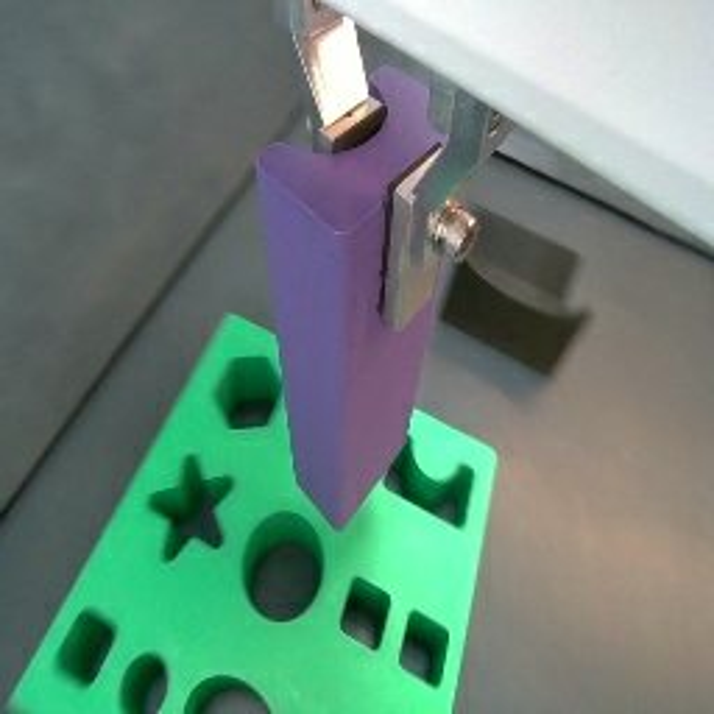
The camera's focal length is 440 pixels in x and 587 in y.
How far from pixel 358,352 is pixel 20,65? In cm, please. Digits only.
33.5
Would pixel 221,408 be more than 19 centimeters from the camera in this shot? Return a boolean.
true
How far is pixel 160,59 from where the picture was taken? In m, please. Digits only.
0.409
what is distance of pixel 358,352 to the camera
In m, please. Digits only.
0.154
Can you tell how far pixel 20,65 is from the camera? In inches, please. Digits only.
12.5
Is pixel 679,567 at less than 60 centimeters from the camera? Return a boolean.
true
